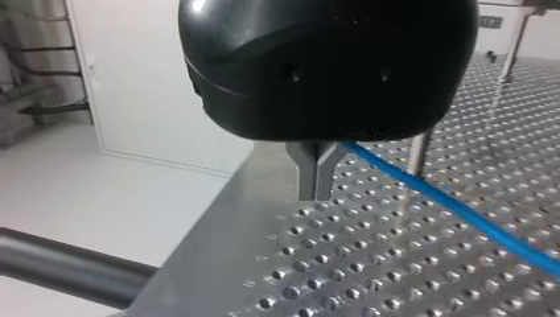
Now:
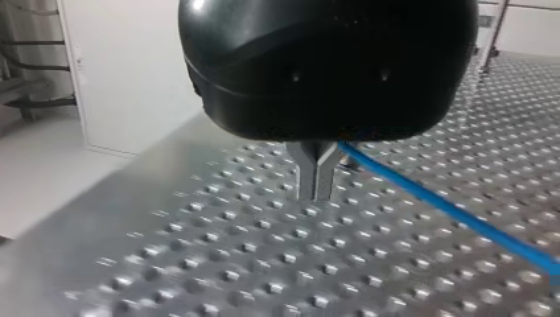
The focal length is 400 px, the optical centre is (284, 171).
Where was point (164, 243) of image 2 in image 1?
[280, 267]
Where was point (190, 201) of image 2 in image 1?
[287, 226]
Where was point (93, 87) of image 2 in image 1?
[106, 93]
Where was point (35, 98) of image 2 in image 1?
[46, 104]
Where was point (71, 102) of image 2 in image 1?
[83, 107]
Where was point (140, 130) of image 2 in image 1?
[154, 133]
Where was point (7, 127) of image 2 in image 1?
[19, 134]
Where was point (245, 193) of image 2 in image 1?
[330, 217]
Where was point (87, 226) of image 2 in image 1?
[211, 253]
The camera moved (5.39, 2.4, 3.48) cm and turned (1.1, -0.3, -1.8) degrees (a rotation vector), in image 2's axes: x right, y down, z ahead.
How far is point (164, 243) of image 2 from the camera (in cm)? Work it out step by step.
Same point in image 1: (280, 267)
Lens distortion: small
Without the rotation = (280, 267) rotated by (-1.1, 0.3, 1.8) degrees = (279, 275)
Disparity in x = 279 - 164 = 115 px
Pixels from centre = 279 - 284 = -5 px
Depth = (focal length * move right - pixels from centre * move ahead) / disparity = (400 * 5.39 - (-5) * 3.48) / 115 = (2156 - (-17.4)) / 115 = 2173.4 / 115 = 18.9 cm
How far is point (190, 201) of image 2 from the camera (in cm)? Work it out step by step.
Same point in image 1: (287, 226)
Lens distortion: small
Without the rotation = (287, 226) rotated by (-1.1, 0.3, 1.8) degrees = (287, 234)
Disparity in x = 287 - 190 = 97 px
Pixels from centre = 287 - 284 = 3 px
Depth = (focal length * move right - pixels from centre * move ahead) / disparity = (400 * 5.39 - 3 * 3.48) / 97 = (2156 - 10.44) / 97 = 2145.56 / 97 = 22.1 cm
